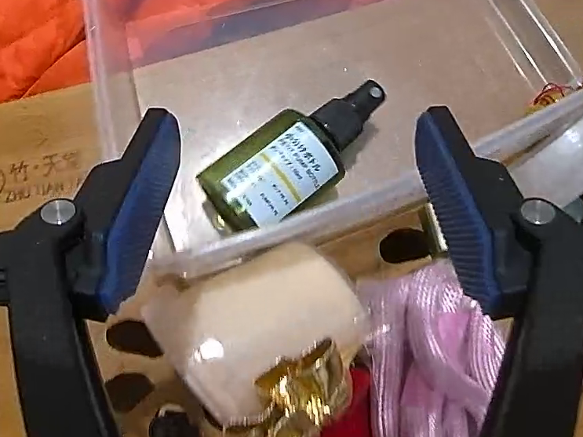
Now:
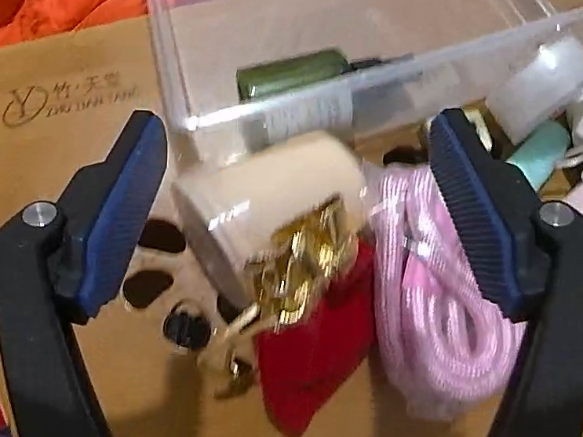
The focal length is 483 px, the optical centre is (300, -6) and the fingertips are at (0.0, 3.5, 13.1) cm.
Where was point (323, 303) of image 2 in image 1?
out of view
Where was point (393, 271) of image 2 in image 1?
[392, 398]
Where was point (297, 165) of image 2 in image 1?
[282, 298]
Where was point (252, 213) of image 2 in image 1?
[230, 358]
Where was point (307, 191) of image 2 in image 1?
[294, 326]
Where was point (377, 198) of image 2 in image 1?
[374, 324]
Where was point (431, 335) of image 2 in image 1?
out of view
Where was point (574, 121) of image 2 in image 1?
out of view
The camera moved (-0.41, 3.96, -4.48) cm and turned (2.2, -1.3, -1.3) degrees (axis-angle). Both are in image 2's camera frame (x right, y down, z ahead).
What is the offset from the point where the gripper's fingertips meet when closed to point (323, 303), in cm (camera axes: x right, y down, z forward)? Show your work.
Same point in image 1: out of view, so can't triangulate
Estimated depth ≈ 14.1 cm
Right of the camera ≈ 0.8 cm
Down from the camera ≈ 10.6 cm
From the fingertips = (right, down, depth) - fingertips = (0.8, 10.6, 14.1) - (0.0, 3.5, 13.1) = (0.8, 7.1, 1.0) cm
Is that point where the fingertips would close? no
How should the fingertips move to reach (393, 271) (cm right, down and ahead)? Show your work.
Same point in image 1: (392, 398)
Lens distortion: too large to triangulate
Estimated depth ≈ 16.3 cm
Right of the camera ≈ 3.6 cm
Down from the camera ≈ 10.8 cm
From the fingertips = (right, down, depth) - fingertips = (3.6, 10.8, 16.3) - (0.0, 3.5, 13.1) = (3.6, 7.3, 3.2) cm
Is that point where the fingertips would close? no
